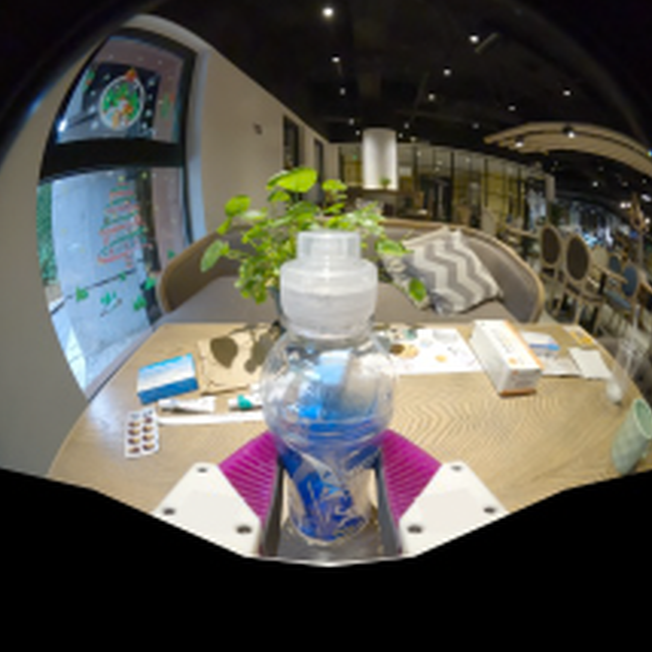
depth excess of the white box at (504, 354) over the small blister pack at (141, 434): 2.5 inches
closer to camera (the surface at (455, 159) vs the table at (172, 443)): The table at (172, 443)
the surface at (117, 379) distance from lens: 14.9 inches
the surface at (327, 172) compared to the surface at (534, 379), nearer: The surface at (534, 379)
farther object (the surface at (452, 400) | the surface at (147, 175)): The surface at (147, 175)
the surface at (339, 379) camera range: 3.7 inches
